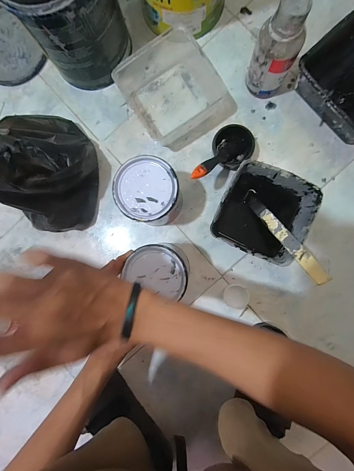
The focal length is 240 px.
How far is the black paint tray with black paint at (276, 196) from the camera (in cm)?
45.9
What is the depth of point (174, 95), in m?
0.440
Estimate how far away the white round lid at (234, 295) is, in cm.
48.5
